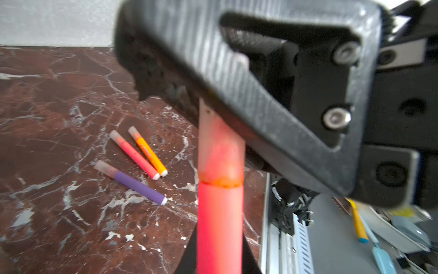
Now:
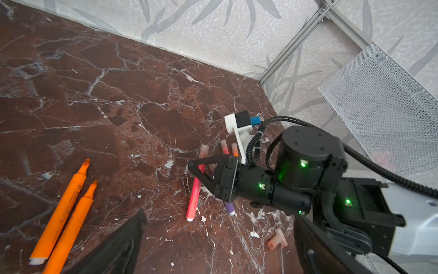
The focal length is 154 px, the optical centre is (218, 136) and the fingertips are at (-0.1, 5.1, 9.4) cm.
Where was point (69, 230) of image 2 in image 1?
out of view
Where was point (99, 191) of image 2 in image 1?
out of view
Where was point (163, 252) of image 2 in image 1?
out of view
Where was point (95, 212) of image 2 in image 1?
out of view
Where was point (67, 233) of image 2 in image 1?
out of view
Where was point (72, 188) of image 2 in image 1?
out of view
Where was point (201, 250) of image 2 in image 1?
[143, 271]
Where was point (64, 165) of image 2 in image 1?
out of view
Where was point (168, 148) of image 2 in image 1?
[7, 198]
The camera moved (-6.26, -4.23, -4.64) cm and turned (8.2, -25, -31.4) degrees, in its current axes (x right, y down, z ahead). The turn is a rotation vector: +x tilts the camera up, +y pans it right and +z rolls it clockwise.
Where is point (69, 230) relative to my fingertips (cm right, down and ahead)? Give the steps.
Same point in image 1: out of view, so can't triangulate
Depth ≈ 19.2 cm
Right of the camera ≈ -18.7 cm
Down from the camera ≈ 11.0 cm
Offset = (right, down, depth) - fingertips = (-18.7, 11.0, 19.2) - (-0.1, 5.1, 9.4) = (-18.6, 5.9, 9.8) cm
Would closing now pinch that exact spot? no
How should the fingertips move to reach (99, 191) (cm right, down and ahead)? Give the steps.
Same point in image 1: out of view, so can't triangulate
Depth ≈ 23.8 cm
Right of the camera ≈ -18.5 cm
Down from the camera ≈ 7.9 cm
Offset = (right, down, depth) - fingertips = (-18.5, 7.9, 23.8) - (-0.1, 5.1, 9.4) = (-18.4, 2.8, 14.4) cm
Would closing now pinch that exact spot? no
